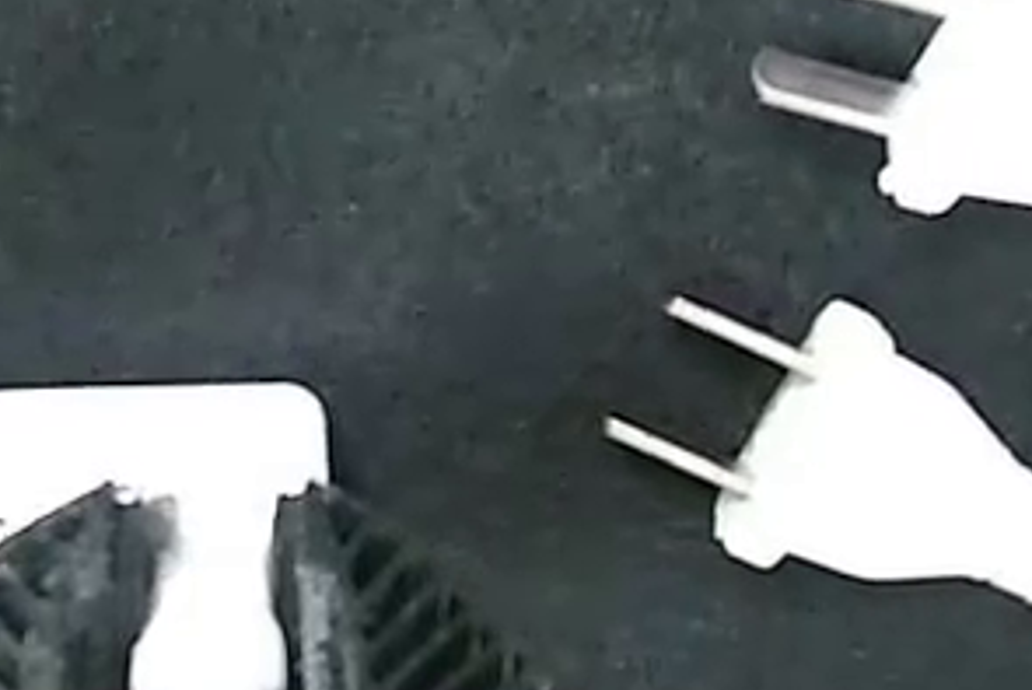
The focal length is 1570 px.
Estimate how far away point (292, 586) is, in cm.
12.5
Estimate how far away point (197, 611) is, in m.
0.12
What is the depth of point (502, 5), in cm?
14.0
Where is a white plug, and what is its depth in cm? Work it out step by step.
Location: (869, 474)
Edge pixels: (828, 568), (962, 397)
Size in pixels = √((962 − 828)² + (568 − 397)²) = 217 px
Real size ≈ 2.0 cm
Distance = focal length × real size / size in pixels = 1570 × 2.0 / 217 = 14.5 cm
